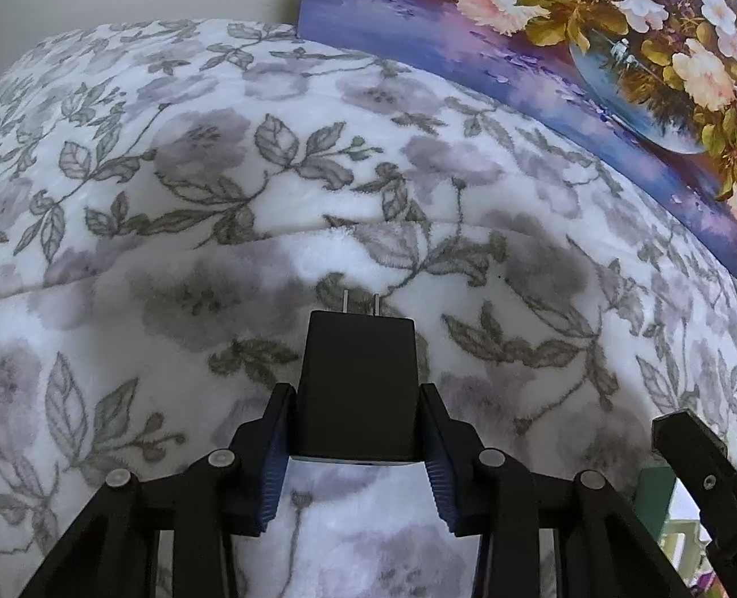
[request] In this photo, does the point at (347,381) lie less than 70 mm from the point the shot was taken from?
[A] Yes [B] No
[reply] [B]
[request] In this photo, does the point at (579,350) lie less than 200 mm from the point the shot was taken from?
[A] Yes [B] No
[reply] [A]
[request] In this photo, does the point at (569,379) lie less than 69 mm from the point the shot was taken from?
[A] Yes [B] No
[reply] [B]
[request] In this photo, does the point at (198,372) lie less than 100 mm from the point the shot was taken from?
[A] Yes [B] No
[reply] [B]
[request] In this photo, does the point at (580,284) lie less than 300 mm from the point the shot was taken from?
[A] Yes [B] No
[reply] [A]
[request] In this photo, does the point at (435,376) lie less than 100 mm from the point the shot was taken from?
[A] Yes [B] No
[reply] [B]
